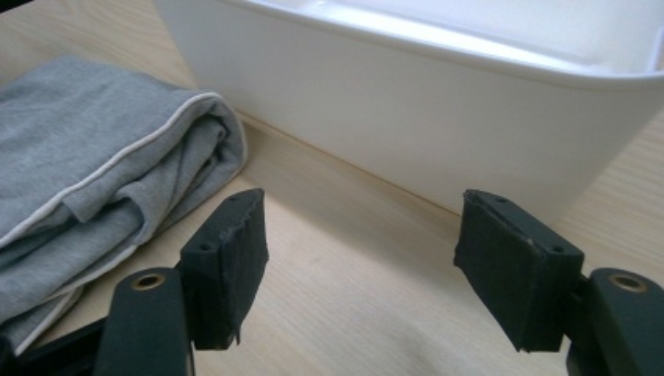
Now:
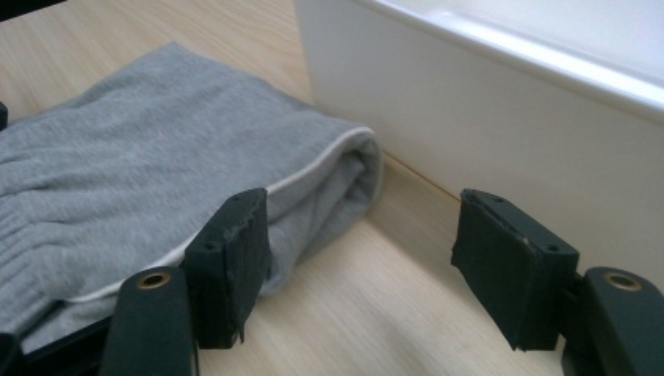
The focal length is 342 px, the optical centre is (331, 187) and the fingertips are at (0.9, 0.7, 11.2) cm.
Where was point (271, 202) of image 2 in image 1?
[129, 161]
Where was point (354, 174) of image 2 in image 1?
[215, 136]
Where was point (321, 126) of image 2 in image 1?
[177, 97]
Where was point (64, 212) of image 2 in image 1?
out of view
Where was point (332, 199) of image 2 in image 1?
[199, 159]
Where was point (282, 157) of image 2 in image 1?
[142, 126]
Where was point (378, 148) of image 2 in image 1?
[231, 110]
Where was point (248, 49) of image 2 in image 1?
[143, 53]
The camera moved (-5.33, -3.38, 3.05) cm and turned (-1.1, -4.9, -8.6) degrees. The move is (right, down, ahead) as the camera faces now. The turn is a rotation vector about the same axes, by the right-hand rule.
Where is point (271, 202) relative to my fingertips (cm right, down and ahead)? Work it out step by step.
In image 1: (129, 161)
Lens distortion: small
Without the rotation = (129, 161) rotated by (1.1, 4.9, 8.6) degrees = (172, 129)
Parallax in x = 172 - 271 = -99 px
Pixels from centre = 172 - 331 = -159 px
Depth = (focal length × move right - pixels from centre × move ahead) / parallax = (342 × (-5.33) - (-159) × 3.05) / (-99) = (-1822.86 - (-484.95)) / (-99) = -1337.91 / (-99) = 13.5 cm
Right of the camera = (x - centre x) × depth / focal length = (271 - 331) × 13.5 / 342 = -2.4 cm
Down from the camera = (y - centre y) × depth / focal length = (202 - 187) × 13.5 / 342 = 0.6 cm
Offset = (right, down, depth) - fingertips = (-2.4, 0.6, 13.5) - (0.9, 0.7, 11.2) = (-3.3, -0.1, 2.3) cm
Between the fingers? no
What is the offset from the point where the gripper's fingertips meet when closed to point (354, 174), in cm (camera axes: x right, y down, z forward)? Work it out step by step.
In image 1: (215, 136)
Lens distortion: small
Without the rotation = (215, 136) rotated by (1.1, 4.9, 8.6) degrees = (255, 116)
Parallax in x = 255 - 354 = -99 px
Pixels from centre = 255 - 331 = -76 px
Depth = (focal length × move right - pixels from centre × move ahead) / parallax = (342 × (-5.33) - (-76) × 3.05) / (-99) = (-1822.86 - (-231.8)) / (-99) = -1591.06 / (-99) = 16.1 cm
Right of the camera = (x - centre x) × depth / focal length = (354 - 331) × 16.1 / 342 = 1.1 cm
Down from the camera = (y - centre y) × depth / focal length = (174 - 187) × 16.1 / 342 = -0.6 cm
Offset = (right, down, depth) - fingertips = (1.1, -0.6, 16.1) - (0.9, 0.7, 11.2) = (0.2, -1.3, 4.9) cm
Between the fingers? no
